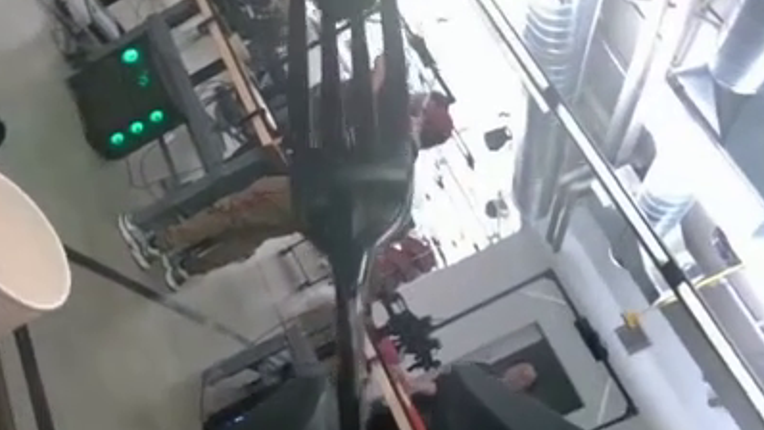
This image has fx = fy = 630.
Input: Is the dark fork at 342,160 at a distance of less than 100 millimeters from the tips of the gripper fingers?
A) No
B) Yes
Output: B)
